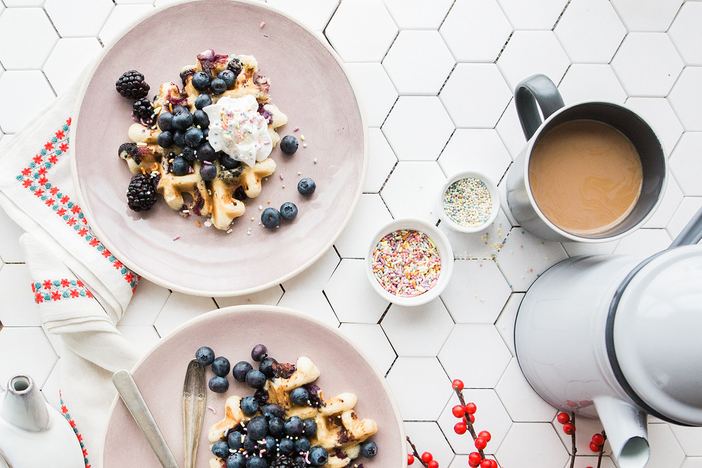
What's the range from the camera to the hexagonal tile at (533, 57) in centimetres? Format: JSON
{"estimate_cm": 51.1}
What is the distance between the camera and the berry-topped waffle at (202, 137) in centimetres? Format: JSON
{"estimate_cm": 45.2}
From where this photo was taken, how far away is the coffee in mug at (585, 176) in centimetres? Format: JSON
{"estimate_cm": 44.5}
What depth would a depth sensor at the camera report for the gray ceramic mug at (563, 113) in centimetres? Format: JSON
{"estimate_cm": 42.0}
